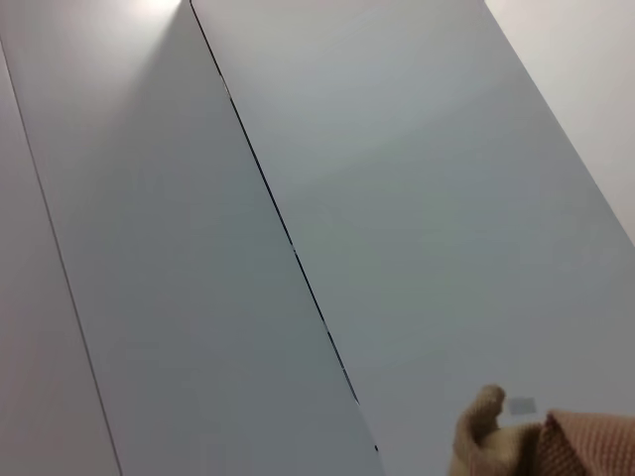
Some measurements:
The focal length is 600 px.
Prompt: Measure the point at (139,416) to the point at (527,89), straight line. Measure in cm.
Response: 64.6 centimeters

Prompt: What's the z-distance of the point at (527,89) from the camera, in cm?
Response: 83.4 centimeters

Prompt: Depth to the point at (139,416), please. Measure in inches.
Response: 21.7 inches

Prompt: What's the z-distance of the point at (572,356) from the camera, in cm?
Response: 75.4 centimeters

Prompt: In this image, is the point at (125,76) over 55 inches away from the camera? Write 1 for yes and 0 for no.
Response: 0

